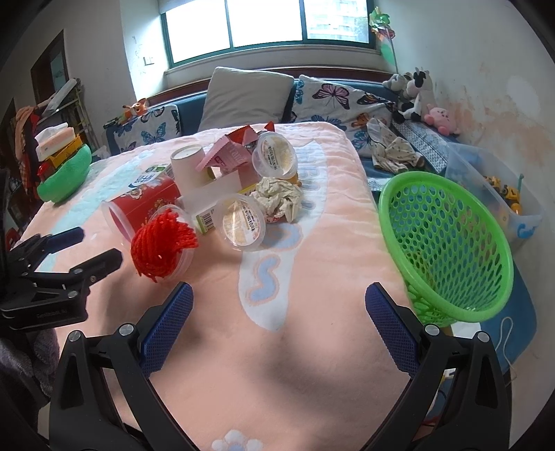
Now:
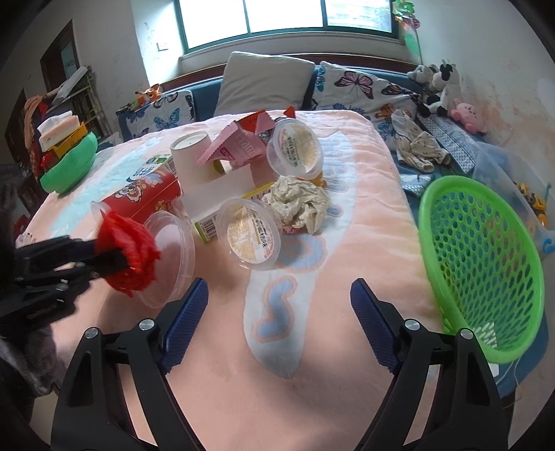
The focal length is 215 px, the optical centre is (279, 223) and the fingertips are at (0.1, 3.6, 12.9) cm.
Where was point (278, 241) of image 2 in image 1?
[263, 226]
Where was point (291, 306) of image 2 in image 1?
[276, 276]
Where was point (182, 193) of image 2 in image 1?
[181, 194]
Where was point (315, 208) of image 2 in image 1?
[291, 201]
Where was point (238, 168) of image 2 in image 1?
[229, 173]
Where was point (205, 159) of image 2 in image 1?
[202, 166]
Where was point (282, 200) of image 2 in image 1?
[265, 195]
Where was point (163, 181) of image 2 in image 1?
[161, 185]
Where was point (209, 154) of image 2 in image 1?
[206, 162]
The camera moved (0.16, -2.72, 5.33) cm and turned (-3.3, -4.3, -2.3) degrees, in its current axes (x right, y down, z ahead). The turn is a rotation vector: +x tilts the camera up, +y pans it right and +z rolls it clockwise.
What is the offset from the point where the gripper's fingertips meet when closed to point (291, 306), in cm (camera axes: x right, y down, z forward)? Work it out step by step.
In image 1: (276, 276)
Lens distortion: too large to triangulate
Depth by eye ≈ 17.2 cm
Right of the camera ≈ 1.0 cm
Down from the camera ≈ 7.1 cm
Offset = (right, down, depth) - fingertips = (1.0, 7.1, 17.2) - (0.1, 3.6, 12.9) = (0.9, 3.5, 4.3) cm
Would the fingertips close on that exact spot? no
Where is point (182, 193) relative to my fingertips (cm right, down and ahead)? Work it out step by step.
In image 1: (181, 194)
Lens distortion: too large to triangulate
Depth by eye ≈ 27.6 cm
Right of the camera ≈ -13.5 cm
Down from the camera ≈ -4.3 cm
Offset = (right, down, depth) - fingertips = (-13.5, -4.3, 27.6) - (0.1, 3.6, 12.9) = (-13.6, -7.9, 14.7) cm
Would the fingertips close on that exact spot? no
